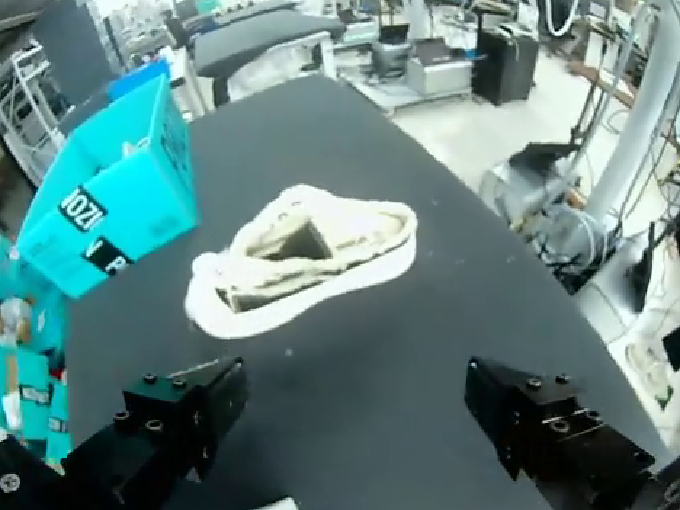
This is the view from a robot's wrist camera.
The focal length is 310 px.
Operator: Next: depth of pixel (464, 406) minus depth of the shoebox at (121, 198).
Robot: Approximately -0.08m
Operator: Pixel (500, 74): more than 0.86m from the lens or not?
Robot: Yes
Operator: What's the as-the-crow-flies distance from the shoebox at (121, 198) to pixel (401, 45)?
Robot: Approximately 2.36m
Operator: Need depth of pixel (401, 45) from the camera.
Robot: Approximately 1.95m
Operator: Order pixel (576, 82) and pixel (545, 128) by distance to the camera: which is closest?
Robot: Pixel (545, 128)
